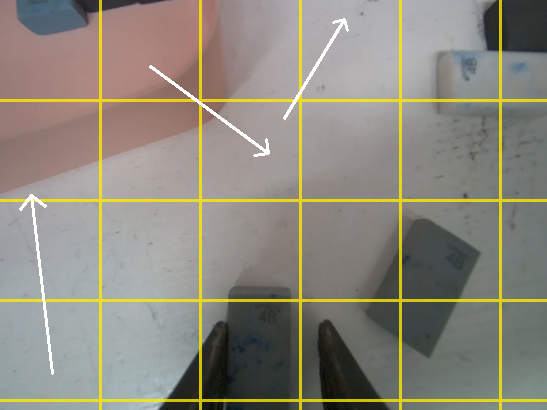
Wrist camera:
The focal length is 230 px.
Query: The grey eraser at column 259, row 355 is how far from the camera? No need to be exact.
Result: 9 centimeters
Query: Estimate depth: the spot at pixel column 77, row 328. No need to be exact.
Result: 10 centimeters
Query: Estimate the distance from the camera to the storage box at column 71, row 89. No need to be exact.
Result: 11 centimeters
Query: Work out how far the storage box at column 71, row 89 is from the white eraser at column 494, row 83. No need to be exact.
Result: 19 centimeters
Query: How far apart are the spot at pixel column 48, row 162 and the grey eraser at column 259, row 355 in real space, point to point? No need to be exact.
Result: 11 centimeters
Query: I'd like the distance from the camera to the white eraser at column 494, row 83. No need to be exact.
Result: 10 centimeters
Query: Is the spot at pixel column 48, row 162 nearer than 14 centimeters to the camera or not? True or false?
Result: True
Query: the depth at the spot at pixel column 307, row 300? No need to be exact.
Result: 10 centimeters
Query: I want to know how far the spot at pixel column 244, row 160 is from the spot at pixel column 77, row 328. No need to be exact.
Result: 10 centimeters
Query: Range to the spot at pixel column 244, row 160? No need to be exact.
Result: 11 centimeters
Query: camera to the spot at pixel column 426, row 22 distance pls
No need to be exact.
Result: 11 centimeters
